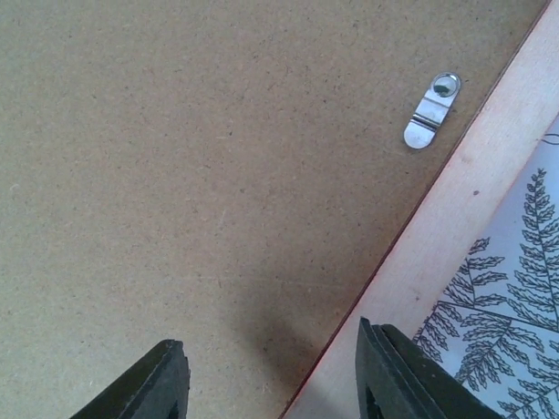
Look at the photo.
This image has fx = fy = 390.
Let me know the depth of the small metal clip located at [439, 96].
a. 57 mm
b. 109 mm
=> b.
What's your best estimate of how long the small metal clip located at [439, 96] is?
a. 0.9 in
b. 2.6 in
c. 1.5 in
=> a.
